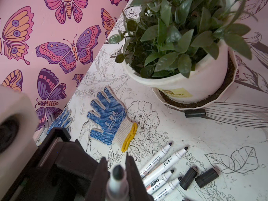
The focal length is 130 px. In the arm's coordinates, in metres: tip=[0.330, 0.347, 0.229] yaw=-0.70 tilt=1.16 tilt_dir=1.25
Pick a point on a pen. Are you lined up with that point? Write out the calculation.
Pen: pixel (117, 186)
Going straight down, the gripper lands at: (191, 171)
Offset right in the image ≈ 0.018 m (measured parallel to the ground, though from here the point appears left of the landing spot)
Offset up in the image ≈ -0.011 m
Image right, in the arm's axes = (cos(yaw), sin(yaw)) = (cos(-0.70), sin(-0.70)) = (0.765, -0.644)
Image up, in the arm's axes = (-sin(yaw), cos(yaw)) = (0.644, 0.765)
Move = offset right × image right + offset up × image up = 0.018 × (0.765, -0.644) + (-0.011) × (0.644, 0.765) = (0.007, -0.020) m
Goal = tip + move = (0.330, 0.347) + (0.007, -0.020) = (0.337, 0.327) m
Length of the move = √(0.007² + (-0.020)²) = 0.021 m
Lined up (within 0.02 m)? 0.021 ≥ 0.02, so no
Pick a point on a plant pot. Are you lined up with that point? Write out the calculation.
Plant pot: pixel (202, 80)
Going straight down, the gripper lands at: (191, 171)
Offset right in the image ≈ 0.065 m
Offset up in the image ≈ 0.106 m
Image right, in the arm's axes = (cos(yaw), sin(yaw)) = (cos(-0.70), sin(-0.70)) = (0.765, -0.644)
Image up, in the arm's axes = (-sin(yaw), cos(yaw)) = (0.644, 0.765)
Move = offset right × image right + offset up × image up = 0.065 × (0.765, -0.644) + 0.106 × (0.644, 0.765) = (0.118, 0.039) m
Goal = tip + move = (0.330, 0.347) + (0.118, 0.039) = (0.448, 0.386) m
Length of the move = √(0.118² + 0.039²) = 0.124 m
Lined up (within 0.02 m)? 0.124 ≥ 0.02, so no
